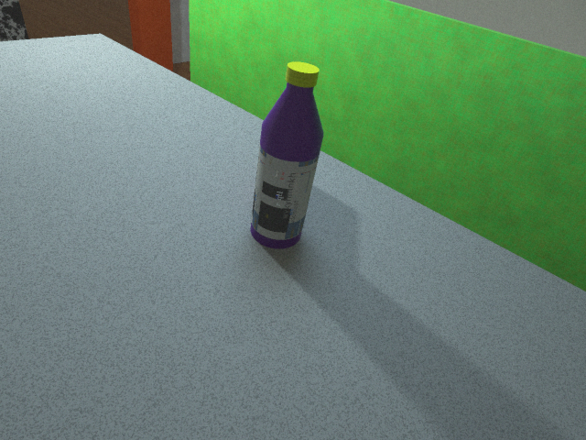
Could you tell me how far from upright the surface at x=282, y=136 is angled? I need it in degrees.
24°

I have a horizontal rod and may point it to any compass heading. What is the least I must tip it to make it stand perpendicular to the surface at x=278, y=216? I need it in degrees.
0°

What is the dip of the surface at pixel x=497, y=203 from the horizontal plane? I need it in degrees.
90°

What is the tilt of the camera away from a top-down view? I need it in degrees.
51°

